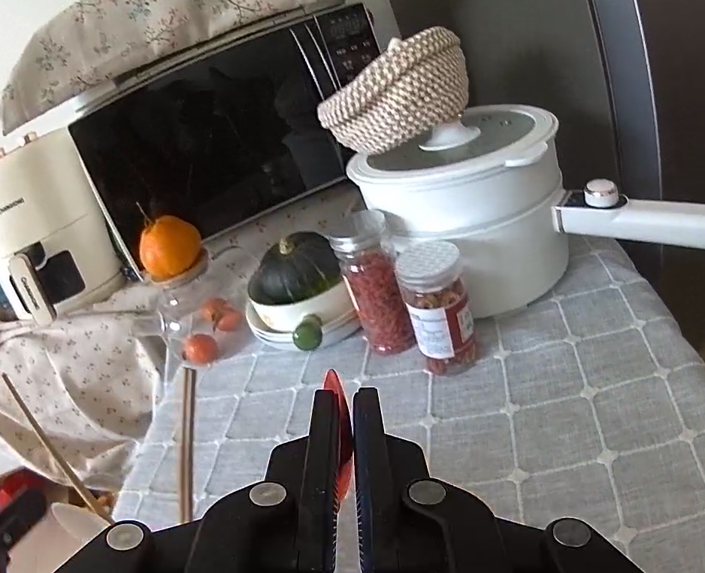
[request] The fridge @ x=646, y=19 and the surface at x=683, y=560: which is further from the camera? Answer in a sentence.
[reply] My answer is the fridge @ x=646, y=19.
[request] I want to know how far the white pot @ x=466, y=215 is from the camera. Tell me briefly.
[reply] Maybe 405 mm.
[request] Please compute the straight-line distance between the fridge @ x=646, y=19 and the white pot @ x=466, y=215. Answer in a sentence.
[reply] That's roughly 312 mm.
[request] Is the separation between the surface at x=558, y=189 and the camera under 300 mm?
[reply] No
[request] How far does the surface at x=372, y=154 sit from the surface at x=161, y=186? Tell me briefly.
[reply] About 293 mm apart.
[request] Find the depth of the surface at x=161, y=186. Tell me briefly.
[reply] Maybe 581 mm.
[request] what's the real distance the surface at x=342, y=289 to the surface at x=119, y=443
Tell me briefly.
[reply] 503 mm
